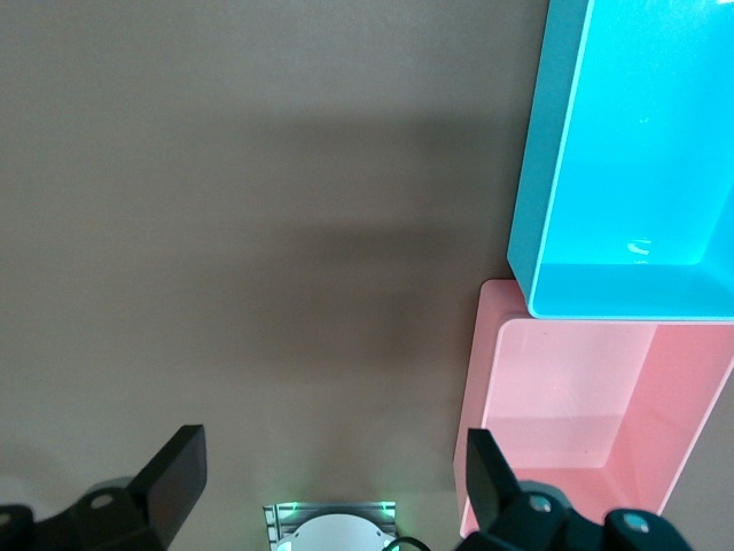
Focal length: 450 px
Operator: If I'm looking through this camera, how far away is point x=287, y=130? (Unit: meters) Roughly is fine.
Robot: 0.42 m
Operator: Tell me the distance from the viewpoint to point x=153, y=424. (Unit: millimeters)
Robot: 577 mm
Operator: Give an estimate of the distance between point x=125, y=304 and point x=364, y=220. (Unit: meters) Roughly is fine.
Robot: 0.29 m
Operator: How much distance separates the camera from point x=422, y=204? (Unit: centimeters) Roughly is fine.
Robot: 45 cm
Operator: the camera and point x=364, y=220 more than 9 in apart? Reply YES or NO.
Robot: YES
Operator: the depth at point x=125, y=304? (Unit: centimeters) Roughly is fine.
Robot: 50 cm
